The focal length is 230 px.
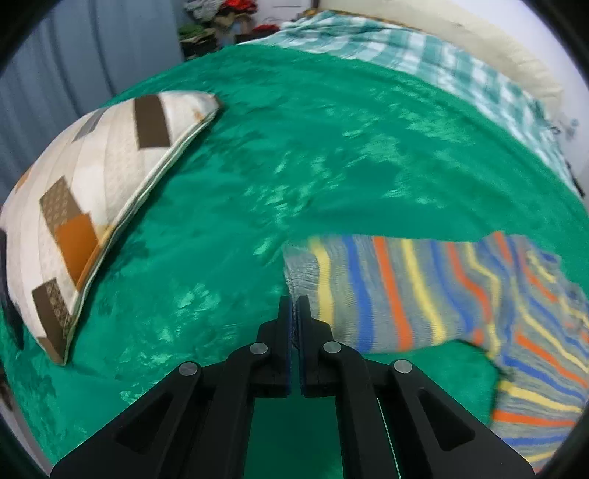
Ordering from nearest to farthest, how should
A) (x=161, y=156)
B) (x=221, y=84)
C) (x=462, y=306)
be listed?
(x=462, y=306), (x=161, y=156), (x=221, y=84)

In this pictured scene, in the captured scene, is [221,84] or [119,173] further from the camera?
[221,84]

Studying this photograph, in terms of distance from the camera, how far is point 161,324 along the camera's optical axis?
0.15 meters

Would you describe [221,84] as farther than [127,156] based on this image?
Yes

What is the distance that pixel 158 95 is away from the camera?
23.4 centimetres

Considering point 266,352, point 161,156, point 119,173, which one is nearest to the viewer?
point 266,352

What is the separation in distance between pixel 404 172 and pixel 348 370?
238mm

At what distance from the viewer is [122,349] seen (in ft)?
0.44

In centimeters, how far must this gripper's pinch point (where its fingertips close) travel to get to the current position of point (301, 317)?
3.1

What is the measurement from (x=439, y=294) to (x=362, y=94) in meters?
0.39

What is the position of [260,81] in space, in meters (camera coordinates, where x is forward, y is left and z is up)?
(0.392, 0.068, 0.350)

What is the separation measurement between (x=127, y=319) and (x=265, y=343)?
5.83 inches

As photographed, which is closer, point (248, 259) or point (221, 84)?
point (248, 259)

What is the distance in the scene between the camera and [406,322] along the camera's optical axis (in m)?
0.14

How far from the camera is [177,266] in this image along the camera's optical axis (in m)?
0.17

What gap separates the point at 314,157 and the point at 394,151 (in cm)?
11.0

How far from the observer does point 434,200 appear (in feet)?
0.69

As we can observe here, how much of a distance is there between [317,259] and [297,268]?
0.02 meters

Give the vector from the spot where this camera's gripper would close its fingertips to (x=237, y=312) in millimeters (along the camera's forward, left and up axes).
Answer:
(25, 39, -14)

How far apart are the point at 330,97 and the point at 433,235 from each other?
300mm

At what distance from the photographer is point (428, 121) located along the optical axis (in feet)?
1.05

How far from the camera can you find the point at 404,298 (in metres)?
0.15

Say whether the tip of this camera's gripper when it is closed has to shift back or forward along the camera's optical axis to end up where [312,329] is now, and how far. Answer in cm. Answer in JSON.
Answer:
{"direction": "back", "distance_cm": 3.9}

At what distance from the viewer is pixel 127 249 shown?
180 millimetres

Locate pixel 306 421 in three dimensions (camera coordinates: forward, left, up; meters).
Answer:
(0.116, -0.010, -0.116)

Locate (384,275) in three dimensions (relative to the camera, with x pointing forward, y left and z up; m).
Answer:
(0.164, -0.072, -0.024)

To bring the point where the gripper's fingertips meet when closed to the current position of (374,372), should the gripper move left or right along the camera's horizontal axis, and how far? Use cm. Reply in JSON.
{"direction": "right", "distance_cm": 3.0}
